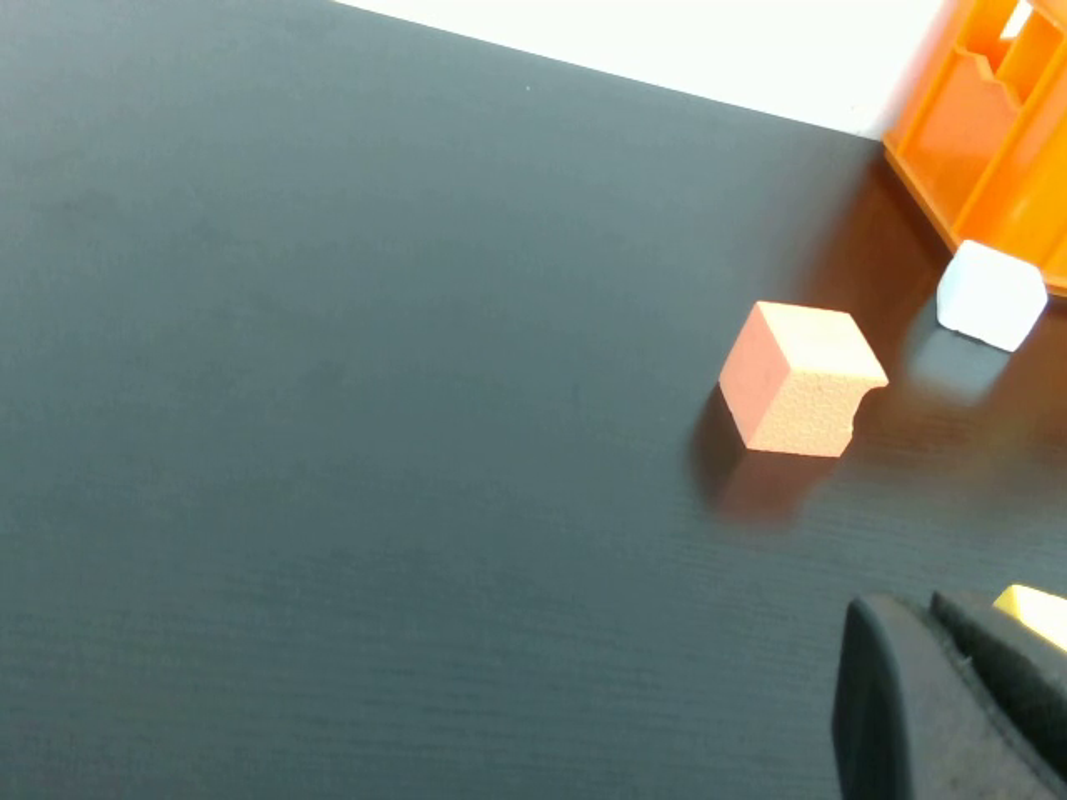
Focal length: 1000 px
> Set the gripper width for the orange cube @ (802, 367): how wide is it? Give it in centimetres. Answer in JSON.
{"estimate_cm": 5.4}
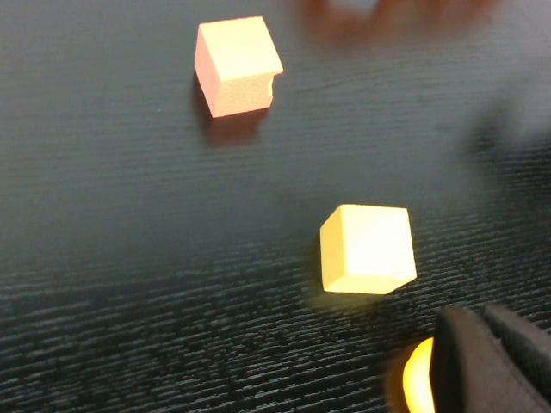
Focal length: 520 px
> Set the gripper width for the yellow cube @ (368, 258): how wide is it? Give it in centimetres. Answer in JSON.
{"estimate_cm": 4.9}
